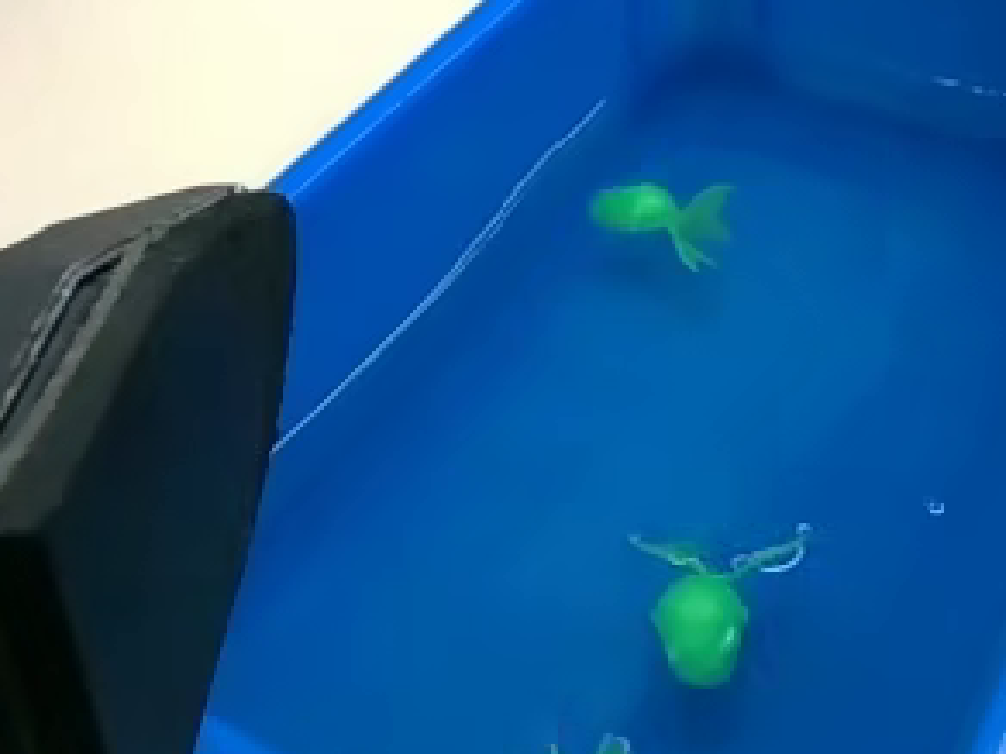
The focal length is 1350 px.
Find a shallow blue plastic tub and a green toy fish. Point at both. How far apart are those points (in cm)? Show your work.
Shallow blue plastic tub: at (969, 115), depth ≈ 37.3 cm
Green toy fish: at (642, 208), depth ≈ 35.8 cm
Gap across the image ≈ 9.5 cm
Depth gap = 37.3 - 35.8 = 1.5 cm
Distance = √(gap across the image² + depth gap²) = √(9.5² + 1.5²) = 9.6 cm
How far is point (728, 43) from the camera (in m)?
0.403
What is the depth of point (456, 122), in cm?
32.8
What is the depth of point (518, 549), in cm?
27.6
